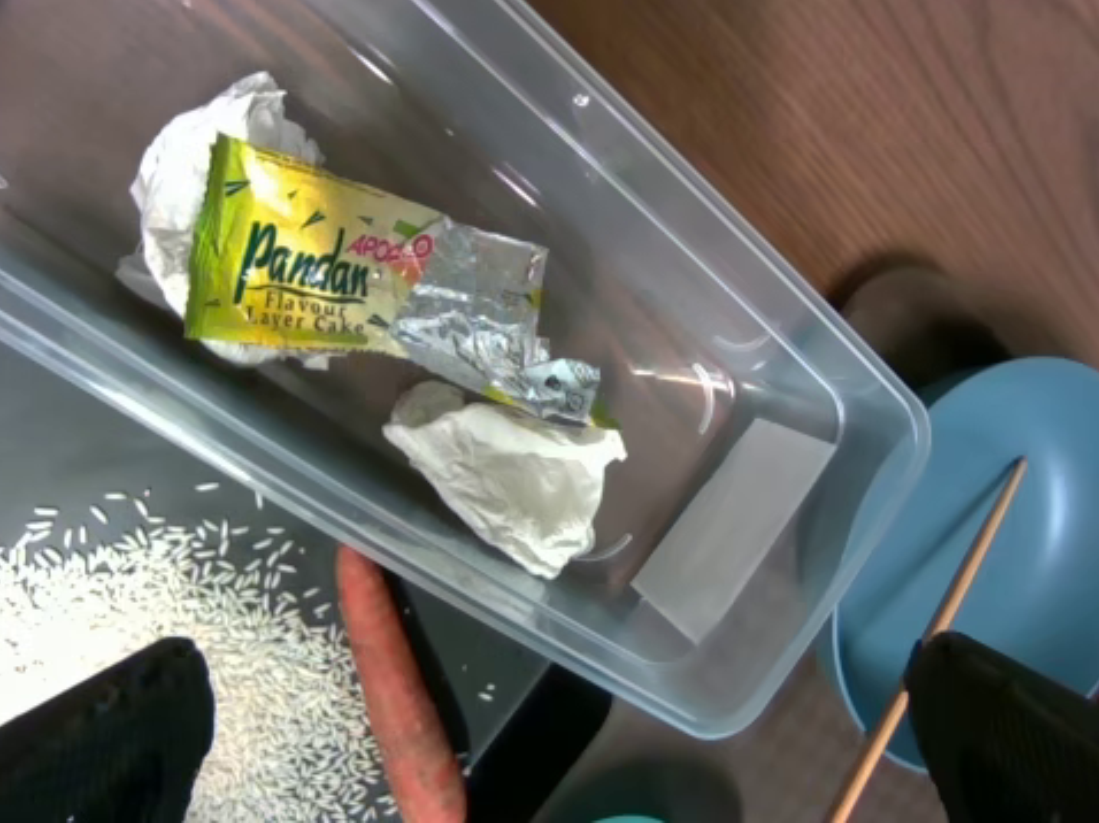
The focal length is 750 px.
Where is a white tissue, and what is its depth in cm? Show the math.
Location: (511, 465)
Edge pixels: (385, 433), (595, 510)
Apparent size = √((595 - 385)² + (510 - 433)²) = 224 px
Real size ≈ 8.0 cm
Distance = focal length × real size / apparent size = 750 × 8.0 / 224 = 26.8 cm
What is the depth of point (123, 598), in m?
0.259
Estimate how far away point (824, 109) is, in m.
0.328
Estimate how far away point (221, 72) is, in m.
0.246
